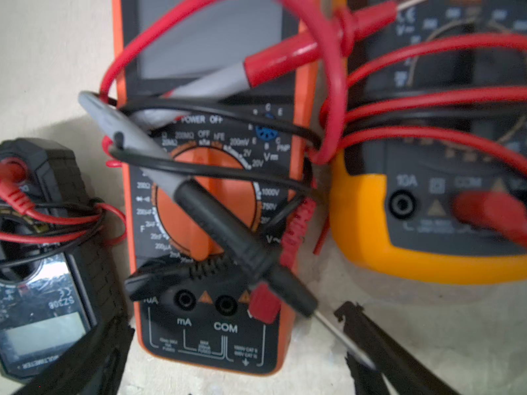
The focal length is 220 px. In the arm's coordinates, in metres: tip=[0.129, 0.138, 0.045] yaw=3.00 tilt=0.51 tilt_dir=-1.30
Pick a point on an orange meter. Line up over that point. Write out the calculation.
Orange meter: at (201, 245)
Spot straight below the gripper: (236, 320)
Error right in the image ≈ -0.013 m
Error up in the image ≈ 0.033 m
Image right, in the arm's axes = (cos(yaw), sin(yaw)) = (cos(3.00), sin(3.00)) = (-0.990, 0.141)
Image up, in the arm's axes = (-sin(yaw), cos(yaw)) = (-0.141, -0.990)
Move = error right × image right + error up × image up = -0.013 × (-0.990, 0.141) + 0.033 × (-0.141, -0.990) = (0.008, -0.035) m
Target = tip + move = (0.129, 0.138) + (0.008, -0.035) = (0.137, 0.103) m
Length of the move = √(0.008² + (-0.035)²) = 0.036 m
Lined up to begin with (within 0.02 m)? 0.036 ≥ 0.02, so no
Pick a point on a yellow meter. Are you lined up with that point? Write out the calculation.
Yellow meter: at (428, 259)
Spot straight below the gripper: (236, 320)
Error right in the image ≈ 0.068 m
Error up in the image ≈ 0.031 m
Image right, in the arm's axes = (cos(yaw), sin(yaw)) = (cos(3.00), sin(3.00)) = (-0.990, 0.141)
Image up, in the arm's axes = (-sin(yaw), cos(yaw)) = (-0.141, -0.990)
Move = error right × image right + error up × image up = 0.068 × (-0.990, 0.141) + 0.031 × (-0.141, -0.990) = (-0.072, -0.021) m
Target = tip + move = (0.129, 0.138) + (-0.072, -0.021) = (0.057, 0.117) m
Length of the move = √((-0.072)² + (-0.021)²) = 0.075 m
Lined up (within 0.02 m)? 0.075 ≥ 0.02, so no
